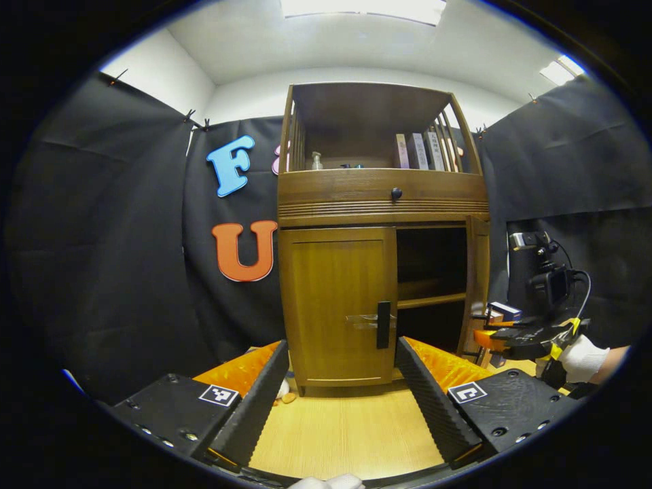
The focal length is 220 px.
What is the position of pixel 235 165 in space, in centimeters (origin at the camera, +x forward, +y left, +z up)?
(92.6, 44.6, 43.1)

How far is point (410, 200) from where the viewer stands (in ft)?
1.51

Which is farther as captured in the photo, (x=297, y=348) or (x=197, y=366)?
(x=197, y=366)

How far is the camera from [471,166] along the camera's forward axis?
47.7 cm

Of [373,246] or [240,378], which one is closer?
[240,378]

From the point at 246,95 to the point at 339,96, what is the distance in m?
0.95

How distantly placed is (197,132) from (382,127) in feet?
3.11

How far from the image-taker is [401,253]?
2.567 ft

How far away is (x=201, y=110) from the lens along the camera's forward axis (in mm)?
1004

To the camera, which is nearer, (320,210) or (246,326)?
(320,210)

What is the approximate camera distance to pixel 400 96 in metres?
0.54

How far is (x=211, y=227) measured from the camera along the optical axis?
2.955 feet

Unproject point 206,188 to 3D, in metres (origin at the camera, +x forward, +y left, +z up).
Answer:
(0.901, 0.577, 0.302)

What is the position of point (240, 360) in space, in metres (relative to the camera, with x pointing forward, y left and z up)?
(0.108, 0.054, -0.080)

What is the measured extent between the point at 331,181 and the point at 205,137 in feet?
3.05

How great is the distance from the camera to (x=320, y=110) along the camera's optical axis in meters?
0.65

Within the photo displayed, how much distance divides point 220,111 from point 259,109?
0.31 meters

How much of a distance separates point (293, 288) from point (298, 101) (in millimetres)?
679

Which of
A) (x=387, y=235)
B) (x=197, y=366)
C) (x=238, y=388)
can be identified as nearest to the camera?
(x=238, y=388)

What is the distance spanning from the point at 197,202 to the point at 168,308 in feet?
1.78

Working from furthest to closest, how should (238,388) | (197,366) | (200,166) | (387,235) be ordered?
(200,166) → (197,366) → (387,235) → (238,388)

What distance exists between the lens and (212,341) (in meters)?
0.86

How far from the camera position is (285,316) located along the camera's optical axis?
47.4 cm
